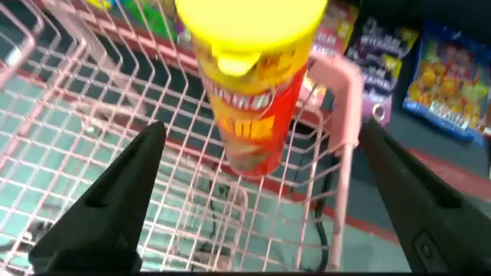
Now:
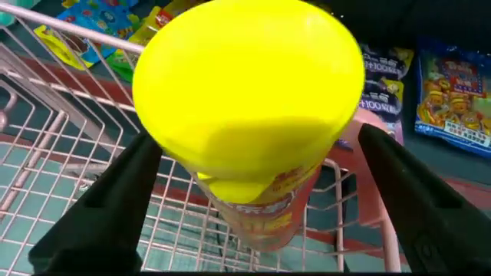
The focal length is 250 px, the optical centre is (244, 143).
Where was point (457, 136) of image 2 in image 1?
[439, 117]
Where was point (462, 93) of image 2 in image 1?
[454, 79]
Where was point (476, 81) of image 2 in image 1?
[470, 69]
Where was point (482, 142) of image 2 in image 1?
[461, 125]
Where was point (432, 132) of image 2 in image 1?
[418, 110]
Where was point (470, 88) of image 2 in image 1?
[463, 75]
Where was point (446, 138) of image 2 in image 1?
[429, 117]
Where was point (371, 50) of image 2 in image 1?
[379, 27]
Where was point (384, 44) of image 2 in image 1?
[393, 23]
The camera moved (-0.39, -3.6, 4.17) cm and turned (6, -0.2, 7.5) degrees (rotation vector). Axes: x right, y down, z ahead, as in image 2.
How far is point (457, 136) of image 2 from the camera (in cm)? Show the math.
Same point in image 1: (439, 117)
Lens distortion: small
With the camera's turn undone = (439, 117) rotated by (-6, 0.2, -7.5) degrees = (435, 118)
Shift in x = 435 - 457 = -22 px
Pixels from centre = 435 - 244 = 191 px
Depth = (focal length · move right - pixels from centre · move ahead) / shift = (250 · (-0.39) - 191 · 4.17) / (-22) = (-97.5 - 796.47) / (-22) = -893.97 / (-22) = 40.6 cm
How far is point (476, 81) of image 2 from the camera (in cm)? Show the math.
Same point in image 1: (470, 69)
Lens distortion: small
With the camera's turn undone = (470, 69) rotated by (-6, 0.2, -7.5) degrees = (455, 69)
Shift in x = 455 - 476 = -21 px
Pixels from centre = 455 - 244 = 211 px
Depth = (focal length · move right - pixels from centre · move ahead) / shift = (250 · (-0.39) - 211 · 4.17) / (-21) = (-97.5 - 879.87) / (-21) = -977.37 / (-21) = 46.5 cm
